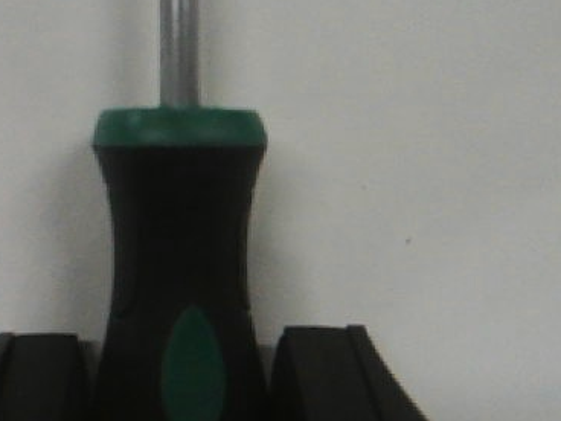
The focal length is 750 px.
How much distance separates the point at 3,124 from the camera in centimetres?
10.7

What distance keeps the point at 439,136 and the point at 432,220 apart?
13mm

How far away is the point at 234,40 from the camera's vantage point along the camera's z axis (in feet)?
0.369

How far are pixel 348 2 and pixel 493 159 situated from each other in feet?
0.112

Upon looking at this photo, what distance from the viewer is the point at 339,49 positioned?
11.7 centimetres

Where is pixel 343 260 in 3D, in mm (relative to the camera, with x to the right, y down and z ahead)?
(10, 8, 123)

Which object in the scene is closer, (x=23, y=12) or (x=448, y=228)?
(x=23, y=12)

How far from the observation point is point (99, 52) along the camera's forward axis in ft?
0.355

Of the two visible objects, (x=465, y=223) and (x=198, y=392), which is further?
(x=465, y=223)

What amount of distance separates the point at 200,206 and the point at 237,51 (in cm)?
2.8

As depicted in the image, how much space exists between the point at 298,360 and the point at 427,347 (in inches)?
1.46

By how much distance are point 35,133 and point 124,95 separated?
0.014m

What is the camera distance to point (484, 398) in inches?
5.19

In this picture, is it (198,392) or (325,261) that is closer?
(198,392)

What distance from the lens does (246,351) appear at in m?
0.102

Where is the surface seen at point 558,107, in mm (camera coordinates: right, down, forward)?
(44, -16, 127)

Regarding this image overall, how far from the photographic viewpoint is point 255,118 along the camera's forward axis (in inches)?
4.04

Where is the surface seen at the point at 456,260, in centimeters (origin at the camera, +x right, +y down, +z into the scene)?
(2.8, 0.8, 12.7)

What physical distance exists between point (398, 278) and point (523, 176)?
2.6cm

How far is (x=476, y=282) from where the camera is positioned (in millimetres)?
128

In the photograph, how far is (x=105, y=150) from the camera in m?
0.097
